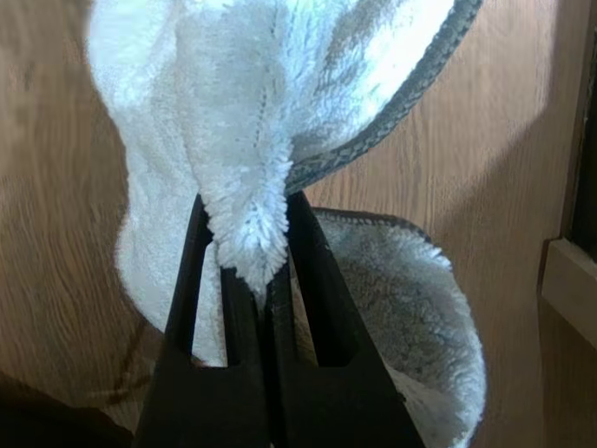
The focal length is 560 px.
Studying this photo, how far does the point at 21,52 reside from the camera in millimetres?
398

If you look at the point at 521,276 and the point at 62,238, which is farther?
the point at 521,276

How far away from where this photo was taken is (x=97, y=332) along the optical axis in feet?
1.693

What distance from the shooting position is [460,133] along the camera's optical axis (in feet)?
1.673

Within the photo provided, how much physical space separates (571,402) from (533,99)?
340 millimetres

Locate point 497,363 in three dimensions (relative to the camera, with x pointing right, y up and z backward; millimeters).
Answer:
(200, -143, -615)

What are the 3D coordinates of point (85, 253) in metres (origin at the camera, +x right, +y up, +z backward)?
(-0.192, -0.027, -0.481)

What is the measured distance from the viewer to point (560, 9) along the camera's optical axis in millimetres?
484

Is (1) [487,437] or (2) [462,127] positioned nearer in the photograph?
(2) [462,127]

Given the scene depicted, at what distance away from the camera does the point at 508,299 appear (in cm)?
58.8

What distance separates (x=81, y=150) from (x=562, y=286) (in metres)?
0.454

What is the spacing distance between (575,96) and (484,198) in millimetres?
111

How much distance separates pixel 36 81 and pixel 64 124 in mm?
40

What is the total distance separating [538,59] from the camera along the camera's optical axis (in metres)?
0.497

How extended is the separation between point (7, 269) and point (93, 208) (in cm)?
10.3

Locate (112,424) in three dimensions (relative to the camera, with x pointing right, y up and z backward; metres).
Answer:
(-0.193, -0.209, -0.558)

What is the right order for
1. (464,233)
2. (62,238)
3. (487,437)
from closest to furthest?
(62,238) < (464,233) < (487,437)

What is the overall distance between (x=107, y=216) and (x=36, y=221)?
0.062 meters

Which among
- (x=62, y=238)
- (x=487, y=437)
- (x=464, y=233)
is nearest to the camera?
(x=62, y=238)

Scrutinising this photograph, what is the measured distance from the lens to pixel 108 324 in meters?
0.514

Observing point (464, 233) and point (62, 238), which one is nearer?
point (62, 238)

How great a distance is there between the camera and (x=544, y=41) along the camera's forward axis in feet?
1.614

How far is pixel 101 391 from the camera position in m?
0.545
